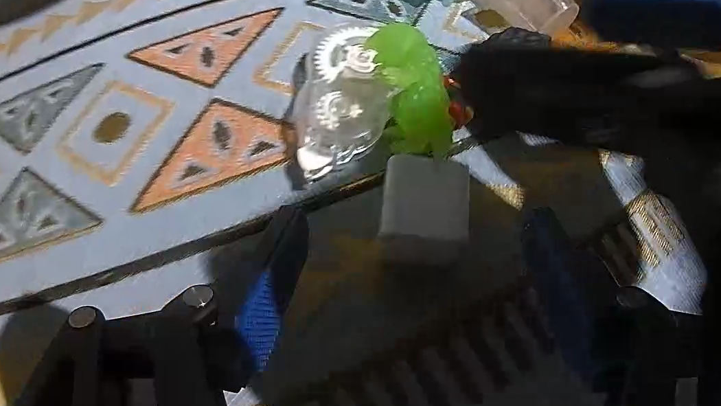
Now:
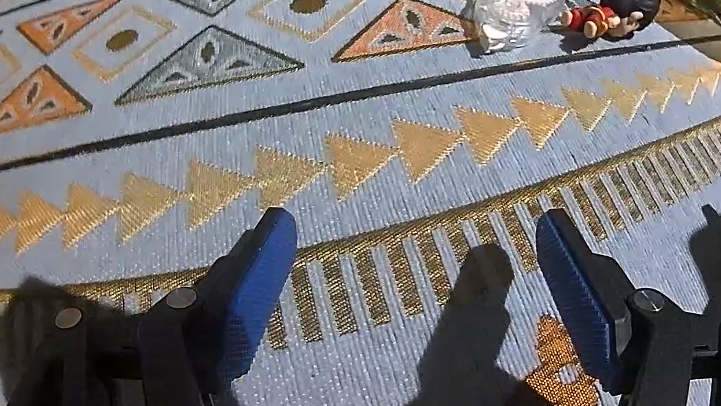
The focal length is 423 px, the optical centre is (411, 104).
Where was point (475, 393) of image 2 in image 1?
out of view
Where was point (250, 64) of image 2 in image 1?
[56, 223]
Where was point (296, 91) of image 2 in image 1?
[96, 259]
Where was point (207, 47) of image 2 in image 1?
[21, 199]
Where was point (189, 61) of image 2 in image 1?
[9, 218]
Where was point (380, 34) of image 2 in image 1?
[182, 165]
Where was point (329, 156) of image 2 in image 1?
hidden
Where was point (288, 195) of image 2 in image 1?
hidden
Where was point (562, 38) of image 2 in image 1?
hidden
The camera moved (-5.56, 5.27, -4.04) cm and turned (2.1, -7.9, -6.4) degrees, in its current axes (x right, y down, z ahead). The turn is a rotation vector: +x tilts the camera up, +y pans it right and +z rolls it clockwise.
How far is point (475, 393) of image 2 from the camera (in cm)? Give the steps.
Match in image 1: out of view, so can't triangulate
Depth ≈ 10.1 cm
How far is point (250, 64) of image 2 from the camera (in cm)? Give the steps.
Match in image 1: (56, 223)
Lens distortion: too large to triangulate
Depth ≈ 17.2 cm
